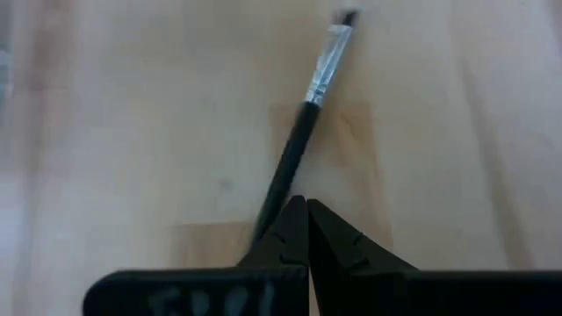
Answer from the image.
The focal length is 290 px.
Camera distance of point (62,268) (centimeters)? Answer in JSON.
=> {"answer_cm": 10.9}
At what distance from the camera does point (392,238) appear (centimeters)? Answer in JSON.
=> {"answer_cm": 11.1}
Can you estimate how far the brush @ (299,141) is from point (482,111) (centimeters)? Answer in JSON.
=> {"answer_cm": 8.2}
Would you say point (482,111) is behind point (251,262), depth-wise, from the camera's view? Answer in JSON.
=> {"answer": true}
